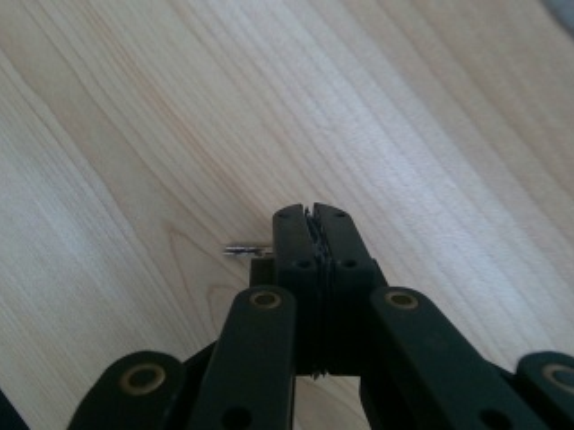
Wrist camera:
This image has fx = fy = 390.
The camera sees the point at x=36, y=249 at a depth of 15.9 cm.
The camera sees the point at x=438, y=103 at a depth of 15.5 cm.
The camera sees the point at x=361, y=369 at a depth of 8.1 cm.
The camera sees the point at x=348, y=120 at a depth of 15.6 cm.
